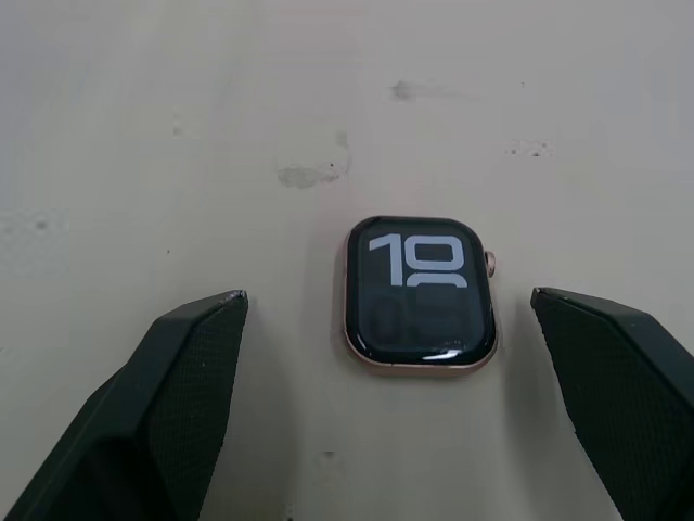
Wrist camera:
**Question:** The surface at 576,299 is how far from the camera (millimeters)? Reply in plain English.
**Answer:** Measured from the camera, the surface at 576,299 is 85 millimeters away.

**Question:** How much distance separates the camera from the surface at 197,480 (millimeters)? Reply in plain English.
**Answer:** Relative to the camera, the surface at 197,480 sits at a depth of 70 millimeters.

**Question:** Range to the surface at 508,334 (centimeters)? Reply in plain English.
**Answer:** Measured from the camera, the surface at 508,334 is 10.3 centimeters away.

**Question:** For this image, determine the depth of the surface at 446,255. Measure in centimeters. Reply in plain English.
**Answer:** The range from the camera to the surface at 446,255 is 10.5 centimeters.

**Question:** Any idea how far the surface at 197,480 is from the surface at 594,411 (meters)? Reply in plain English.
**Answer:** The Euclidean distance from the surface at 197,480 to the surface at 594,411 measures 0.071 meters.

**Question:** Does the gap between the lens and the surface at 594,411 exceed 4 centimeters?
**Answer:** yep

